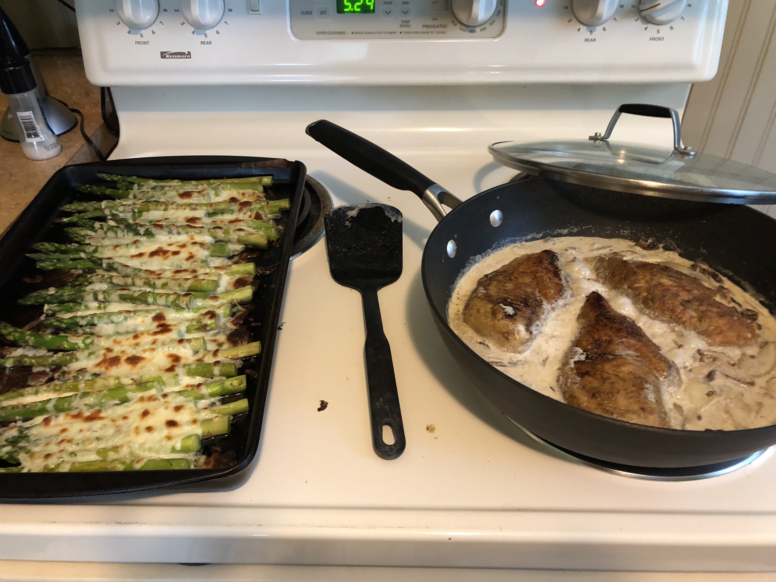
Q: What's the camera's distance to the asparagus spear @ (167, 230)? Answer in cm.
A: 68 centimetres
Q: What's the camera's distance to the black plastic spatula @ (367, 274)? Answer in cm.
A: 62 centimetres
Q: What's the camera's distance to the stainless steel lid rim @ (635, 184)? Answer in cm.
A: 53 centimetres
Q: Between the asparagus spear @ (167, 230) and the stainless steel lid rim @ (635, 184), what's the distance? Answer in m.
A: 0.48 metres
